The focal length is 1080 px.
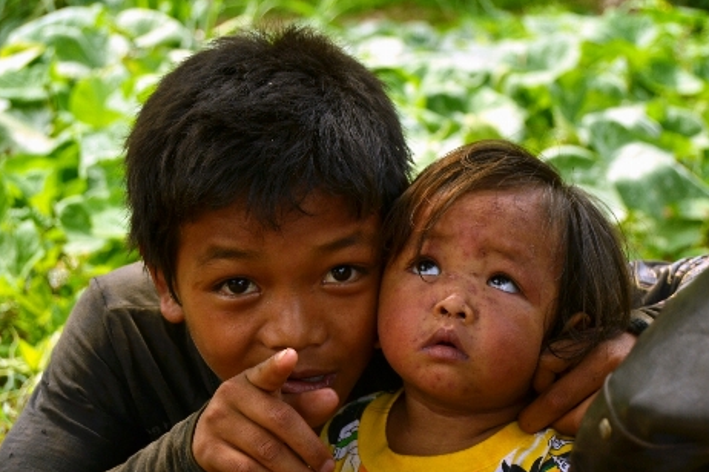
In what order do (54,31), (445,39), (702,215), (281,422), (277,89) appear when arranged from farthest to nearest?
1. (445,39)
2. (54,31)
3. (702,215)
4. (277,89)
5. (281,422)

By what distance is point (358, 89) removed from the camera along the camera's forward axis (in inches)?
70.4

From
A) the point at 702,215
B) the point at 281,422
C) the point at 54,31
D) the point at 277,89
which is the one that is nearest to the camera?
the point at 281,422

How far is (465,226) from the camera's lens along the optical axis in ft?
5.02

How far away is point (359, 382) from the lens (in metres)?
1.84

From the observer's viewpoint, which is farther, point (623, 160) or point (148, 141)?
point (623, 160)

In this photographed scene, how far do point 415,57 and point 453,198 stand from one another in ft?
9.75

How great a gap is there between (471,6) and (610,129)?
2914 millimetres

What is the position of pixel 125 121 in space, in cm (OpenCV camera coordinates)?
(-74, -37, 350)

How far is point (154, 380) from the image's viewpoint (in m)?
1.99

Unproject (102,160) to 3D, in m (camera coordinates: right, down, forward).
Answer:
(-0.76, -0.23, 3.28)

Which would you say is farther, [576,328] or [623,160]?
[623,160]

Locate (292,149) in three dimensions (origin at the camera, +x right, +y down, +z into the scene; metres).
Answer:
(-0.09, -0.13, 1.61)

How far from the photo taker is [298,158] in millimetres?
1611

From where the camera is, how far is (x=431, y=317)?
149 centimetres

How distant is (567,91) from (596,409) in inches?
115

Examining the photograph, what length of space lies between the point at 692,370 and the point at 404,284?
616 millimetres

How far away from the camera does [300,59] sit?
1.78m

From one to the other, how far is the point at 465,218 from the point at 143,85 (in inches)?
90.3

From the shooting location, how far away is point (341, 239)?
162 centimetres

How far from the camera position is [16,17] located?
5.14 meters

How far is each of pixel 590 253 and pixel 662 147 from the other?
2058 mm

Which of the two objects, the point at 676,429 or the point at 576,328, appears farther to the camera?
the point at 576,328
